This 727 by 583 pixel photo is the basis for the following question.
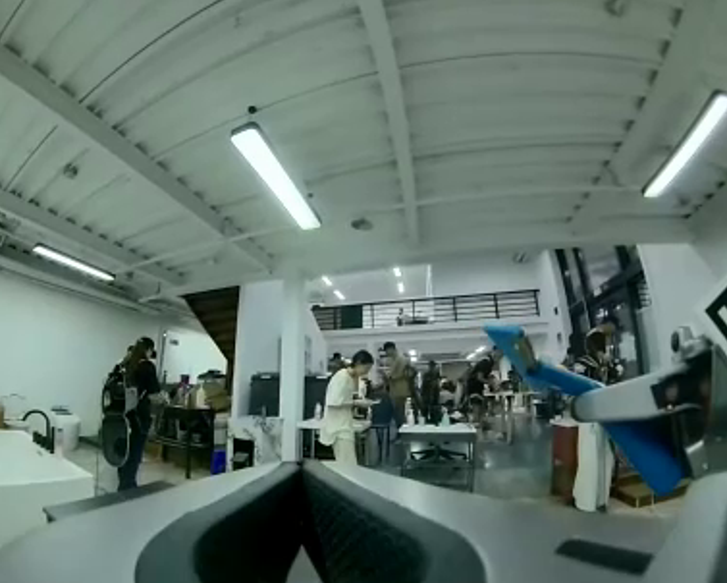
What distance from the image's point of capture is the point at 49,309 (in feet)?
9.301

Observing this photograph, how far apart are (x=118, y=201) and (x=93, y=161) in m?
0.621

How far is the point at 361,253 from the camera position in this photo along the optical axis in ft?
11.970

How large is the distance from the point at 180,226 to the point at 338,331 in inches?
125.43

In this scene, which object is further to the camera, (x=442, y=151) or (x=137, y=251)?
(x=137, y=251)

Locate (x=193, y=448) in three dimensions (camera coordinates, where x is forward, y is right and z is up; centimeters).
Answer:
(307.3, -219.6, -209.7)

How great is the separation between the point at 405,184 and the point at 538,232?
1929 mm

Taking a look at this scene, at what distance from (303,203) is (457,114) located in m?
1.329

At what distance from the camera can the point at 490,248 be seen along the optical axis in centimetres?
337.5

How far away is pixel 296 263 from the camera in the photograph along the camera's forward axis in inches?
149.05

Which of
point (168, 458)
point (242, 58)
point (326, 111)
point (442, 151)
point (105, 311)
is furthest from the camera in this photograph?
point (105, 311)

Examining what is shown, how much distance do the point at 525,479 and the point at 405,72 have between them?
3.904 metres

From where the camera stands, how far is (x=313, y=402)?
11.128 feet

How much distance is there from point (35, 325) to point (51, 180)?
2.605 meters

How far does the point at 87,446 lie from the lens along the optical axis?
2.732 meters

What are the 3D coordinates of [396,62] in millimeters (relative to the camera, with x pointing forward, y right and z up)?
(1378, 220, 1203)

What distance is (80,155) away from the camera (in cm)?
161.9

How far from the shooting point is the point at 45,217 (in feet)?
6.602

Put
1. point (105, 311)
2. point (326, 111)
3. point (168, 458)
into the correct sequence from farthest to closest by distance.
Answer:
point (105, 311) > point (168, 458) > point (326, 111)

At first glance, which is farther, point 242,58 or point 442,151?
point 442,151

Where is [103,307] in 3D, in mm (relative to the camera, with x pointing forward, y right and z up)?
(3817, -4499, -180)

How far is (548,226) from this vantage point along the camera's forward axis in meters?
3.287

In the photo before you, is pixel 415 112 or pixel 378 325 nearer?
pixel 415 112
